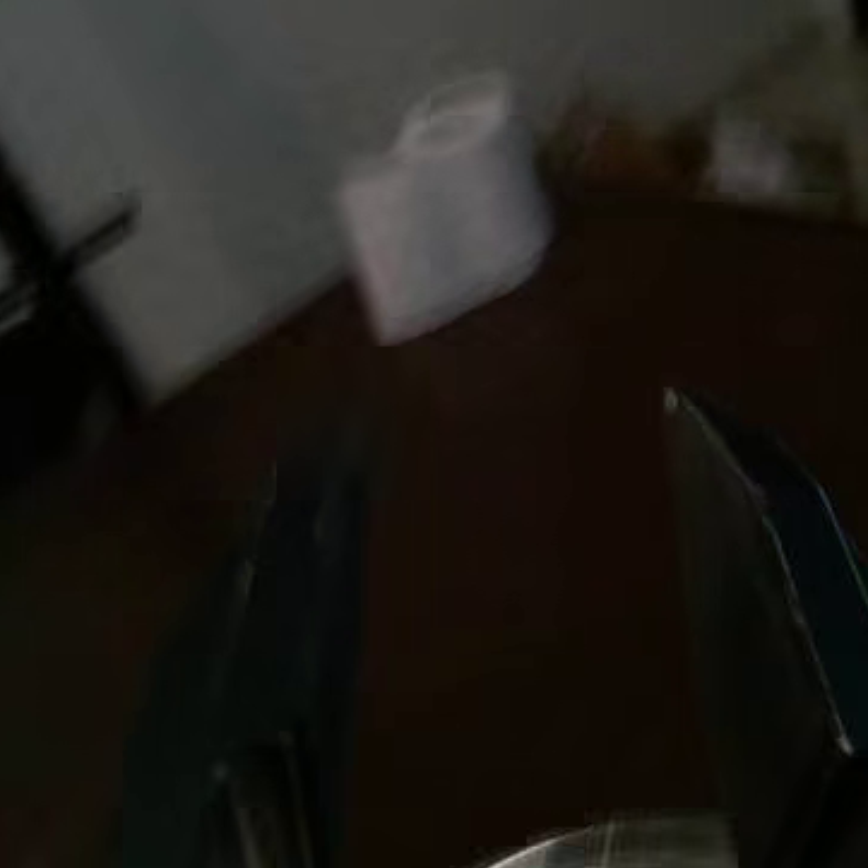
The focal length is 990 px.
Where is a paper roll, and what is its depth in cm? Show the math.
Pixel: (443, 200)
Opposite edges: (344, 239), (538, 175)
Size in pixels = √((538 − 344)² + (239 − 175)²) = 204 px
Actual size ≈ 11.8 cm
Depth = focal length × actual size ÷ size in pixels = 990 × 11.8 ÷ 204 = 57.3 cm
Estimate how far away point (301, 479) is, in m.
0.092
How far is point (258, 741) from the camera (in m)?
0.066
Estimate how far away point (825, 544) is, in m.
0.080
